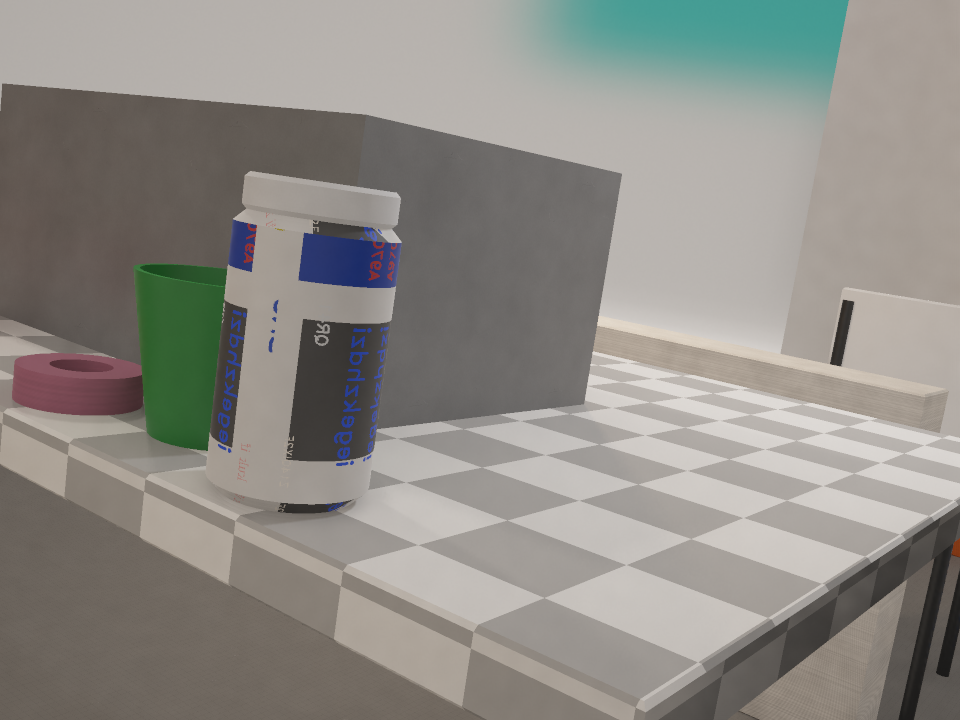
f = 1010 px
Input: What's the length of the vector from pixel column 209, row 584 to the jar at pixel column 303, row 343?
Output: approximately 199.9cm
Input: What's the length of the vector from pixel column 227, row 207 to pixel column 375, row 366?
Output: approximately 22.3cm
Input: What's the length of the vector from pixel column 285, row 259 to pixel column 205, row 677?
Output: approximately 163.5cm
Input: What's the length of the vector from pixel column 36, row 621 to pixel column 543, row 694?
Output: approximately 191.1cm
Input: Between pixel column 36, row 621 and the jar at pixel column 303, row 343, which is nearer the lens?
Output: the jar at pixel column 303, row 343
